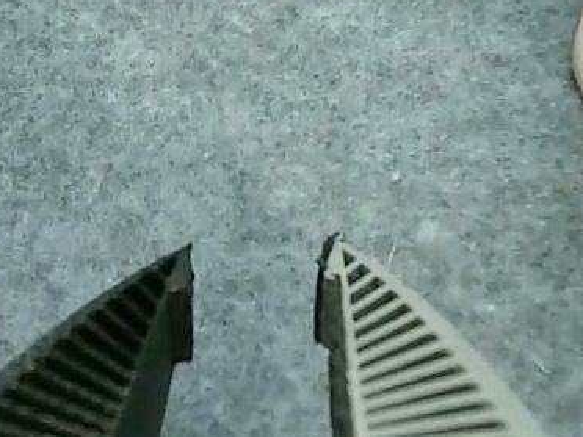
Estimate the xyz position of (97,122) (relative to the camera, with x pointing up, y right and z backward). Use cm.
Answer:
(2.2, -4.5, -15.9)

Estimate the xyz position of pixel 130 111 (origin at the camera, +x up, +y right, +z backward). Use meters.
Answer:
(0.024, -0.037, -0.159)

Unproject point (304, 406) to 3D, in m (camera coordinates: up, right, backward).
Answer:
(-0.036, 0.002, -0.141)

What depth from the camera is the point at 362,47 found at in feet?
0.513

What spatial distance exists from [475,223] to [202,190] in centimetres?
5.7

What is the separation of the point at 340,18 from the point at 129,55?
0.164 ft

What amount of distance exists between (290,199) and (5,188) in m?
0.066

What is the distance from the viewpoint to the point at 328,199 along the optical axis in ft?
0.493

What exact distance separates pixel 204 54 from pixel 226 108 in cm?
1.5

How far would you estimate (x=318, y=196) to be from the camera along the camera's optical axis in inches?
5.92

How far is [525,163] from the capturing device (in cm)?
14.8

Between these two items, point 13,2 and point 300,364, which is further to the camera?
point 13,2

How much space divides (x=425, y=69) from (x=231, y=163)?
47 mm

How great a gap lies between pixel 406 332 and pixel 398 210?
4.5 centimetres

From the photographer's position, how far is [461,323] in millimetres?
143

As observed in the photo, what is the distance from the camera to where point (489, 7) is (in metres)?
0.155

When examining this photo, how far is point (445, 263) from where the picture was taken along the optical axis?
145 mm

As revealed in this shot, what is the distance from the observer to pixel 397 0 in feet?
0.517

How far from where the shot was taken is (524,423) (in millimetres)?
92

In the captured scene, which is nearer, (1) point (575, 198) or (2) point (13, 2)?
(1) point (575, 198)
